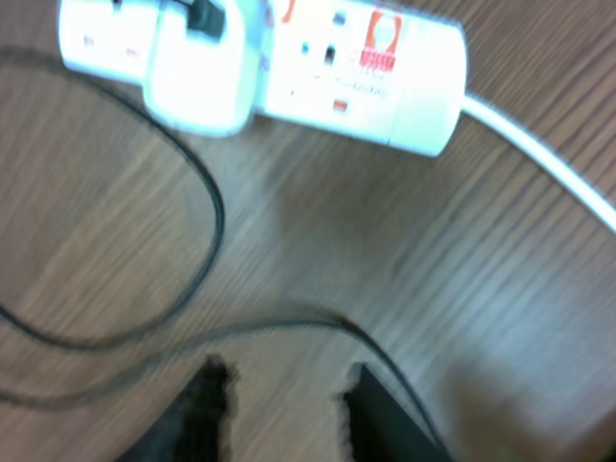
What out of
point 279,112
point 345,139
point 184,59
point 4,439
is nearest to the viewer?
point 184,59

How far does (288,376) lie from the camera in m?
0.277

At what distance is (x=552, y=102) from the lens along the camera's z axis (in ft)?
0.778

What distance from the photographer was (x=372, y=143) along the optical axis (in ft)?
0.795

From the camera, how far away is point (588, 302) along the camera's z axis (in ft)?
0.870

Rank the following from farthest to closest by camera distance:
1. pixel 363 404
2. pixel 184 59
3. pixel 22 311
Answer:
pixel 22 311 > pixel 184 59 > pixel 363 404

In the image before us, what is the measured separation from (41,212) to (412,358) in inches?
9.92

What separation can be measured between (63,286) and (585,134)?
0.330 meters

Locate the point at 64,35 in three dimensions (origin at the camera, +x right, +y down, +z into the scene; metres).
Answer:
(-0.124, -0.100, 0.206)

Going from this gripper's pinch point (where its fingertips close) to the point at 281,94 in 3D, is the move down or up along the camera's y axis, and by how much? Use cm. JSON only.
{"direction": "up", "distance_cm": 10.4}

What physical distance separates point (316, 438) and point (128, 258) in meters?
0.175

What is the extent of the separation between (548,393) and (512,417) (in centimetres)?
2.9

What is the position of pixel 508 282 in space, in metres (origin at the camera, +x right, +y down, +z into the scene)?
(0.125, 0.032, 0.262)

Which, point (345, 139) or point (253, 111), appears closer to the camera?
point (253, 111)

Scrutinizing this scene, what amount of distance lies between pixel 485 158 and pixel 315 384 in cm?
17.8

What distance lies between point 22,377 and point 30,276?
75 millimetres

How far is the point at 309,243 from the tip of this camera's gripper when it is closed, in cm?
16.3

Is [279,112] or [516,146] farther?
[516,146]

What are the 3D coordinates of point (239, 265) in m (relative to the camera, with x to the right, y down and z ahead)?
(-0.043, 0.021, 0.259)

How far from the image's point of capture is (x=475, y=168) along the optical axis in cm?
24.6

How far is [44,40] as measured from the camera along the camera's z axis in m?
0.228

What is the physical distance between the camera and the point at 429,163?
0.245 m

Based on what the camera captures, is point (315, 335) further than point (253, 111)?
Yes

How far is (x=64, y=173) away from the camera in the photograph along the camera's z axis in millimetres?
245

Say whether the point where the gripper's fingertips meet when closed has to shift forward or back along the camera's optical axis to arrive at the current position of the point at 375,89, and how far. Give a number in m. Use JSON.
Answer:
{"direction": "forward", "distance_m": 0.114}

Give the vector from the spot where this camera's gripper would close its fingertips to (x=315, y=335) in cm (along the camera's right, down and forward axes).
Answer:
(0.8, 3.3, 17.5)

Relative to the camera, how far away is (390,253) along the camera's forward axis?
0.844 ft
